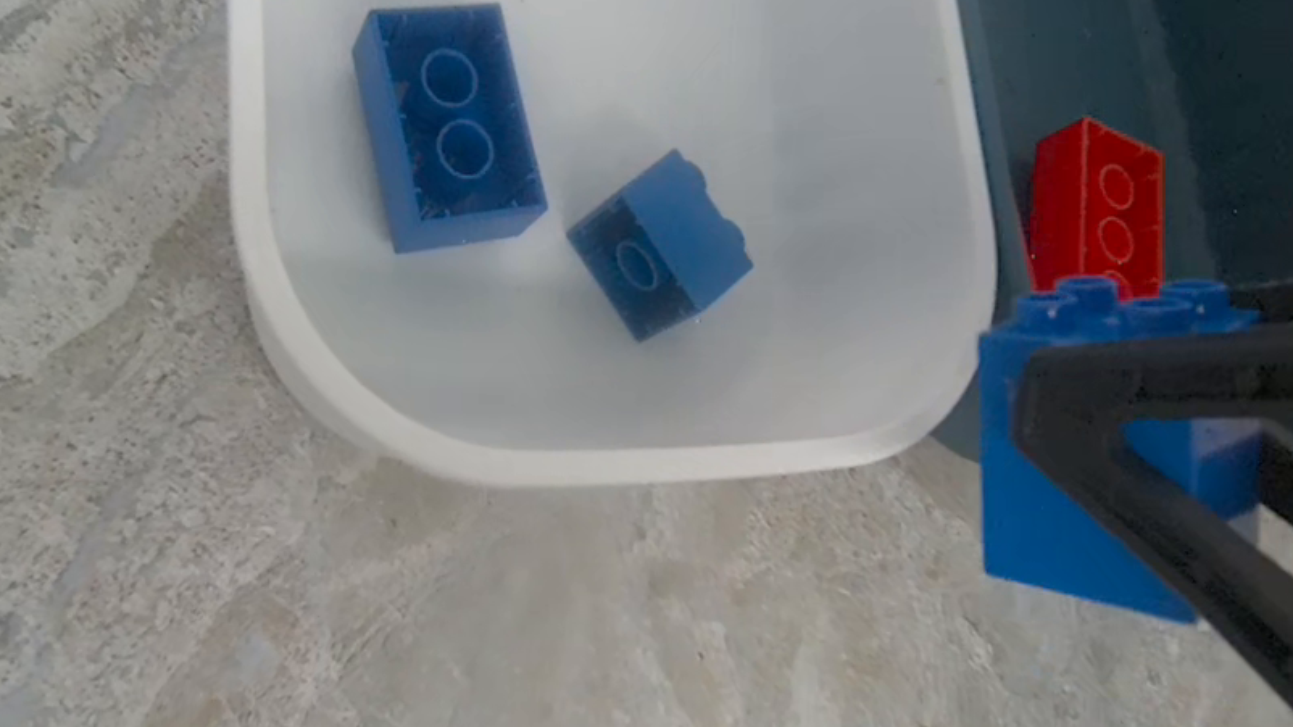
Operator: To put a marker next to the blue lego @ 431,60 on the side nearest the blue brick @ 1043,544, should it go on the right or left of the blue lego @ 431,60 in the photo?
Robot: right
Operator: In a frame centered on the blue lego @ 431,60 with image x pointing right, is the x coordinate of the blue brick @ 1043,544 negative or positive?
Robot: positive
